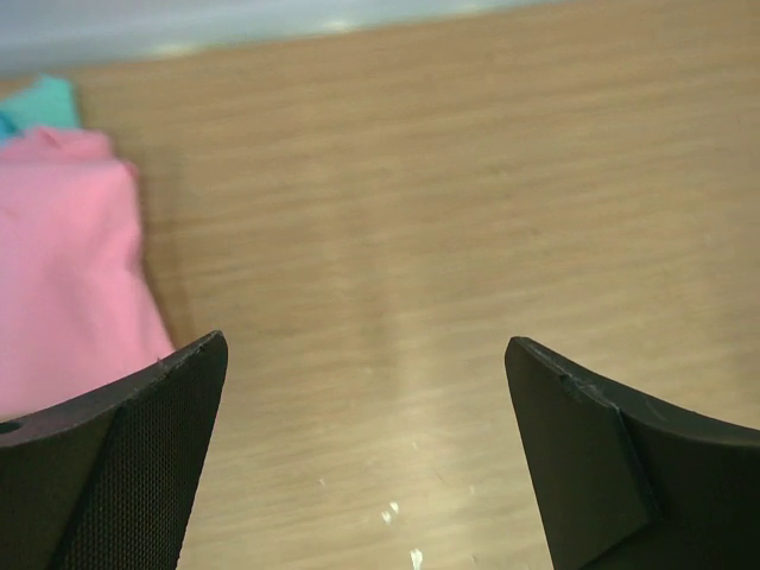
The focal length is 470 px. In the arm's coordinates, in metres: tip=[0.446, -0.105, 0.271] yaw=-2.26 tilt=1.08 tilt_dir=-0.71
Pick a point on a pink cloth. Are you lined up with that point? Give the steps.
Pink cloth: pixel (80, 321)
Going straight down, the gripper lands at: (364, 368)
Error right in the image ~ -0.206 m
Error up in the image ~ 0.032 m
Image right, in the arm's axes = (cos(yaw), sin(yaw)) = (cos(-2.26), sin(-2.26)) = (-0.636, -0.772)
Image up, in the arm's axes = (-sin(yaw), cos(yaw)) = (0.772, -0.636)
Move = error right * image right + error up * image up = -0.206 * (-0.636, -0.772) + 0.032 * (0.772, -0.636) = (0.156, 0.139) m
New position = tip + move = (0.446, -0.105) + (0.156, 0.139) = (0.602, 0.034) m
Length of the move = sqrt(0.156**2 + 0.139**2) = 0.209 m
Lined up (within 0.02 m)? 0.209 >= 0.02, so no
